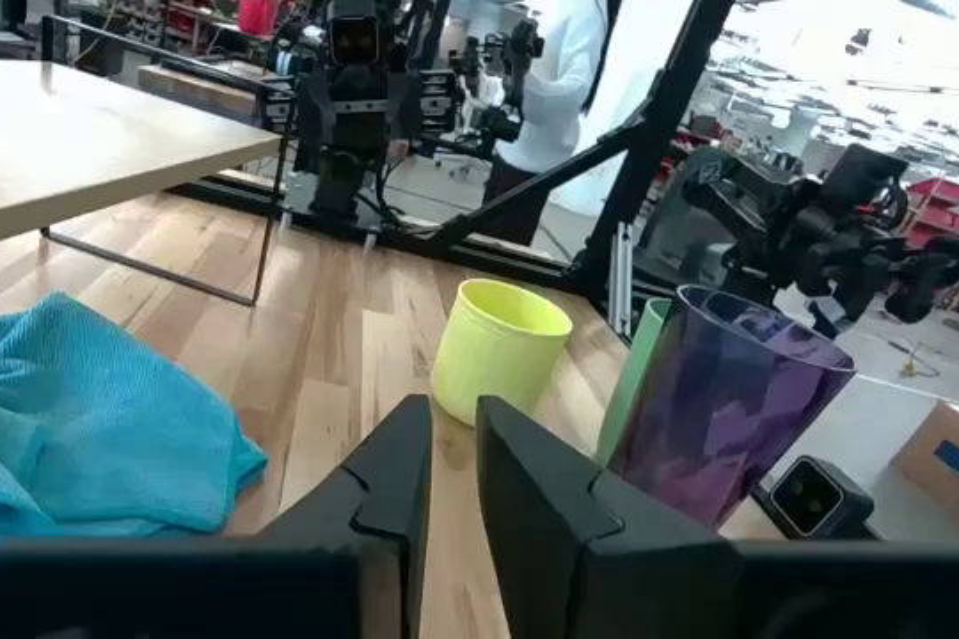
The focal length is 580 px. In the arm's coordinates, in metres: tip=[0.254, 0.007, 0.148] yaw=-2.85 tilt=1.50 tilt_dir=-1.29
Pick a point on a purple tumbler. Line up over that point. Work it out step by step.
Purple tumbler: pixel (746, 373)
Where the gripper would land: below the picture
Error right in the picture ~ 0.167 m
Error up in the picture ~ 0.153 m
Picture right, in the arm's axes = (cos(yaw), sin(yaw)) = (cos(-2.85), sin(-2.85)) = (-0.958, -0.287)
Picture up, in the arm's axes = (-sin(yaw), cos(yaw)) = (0.287, -0.958)
Move = error right * picture right + error up * picture up = 0.167 * (-0.958, -0.287) + 0.153 * (0.287, -0.958) = (-0.116, -0.195) m
Target = tip + move = (0.254, 0.007) + (-0.116, -0.195) = (0.138, -0.188) m
Length of the move = sqrt((-0.116)**2 + (-0.195)**2) = 0.227 m
Already lined up (within 0.02 m)? 0.227 >= 0.02, so no
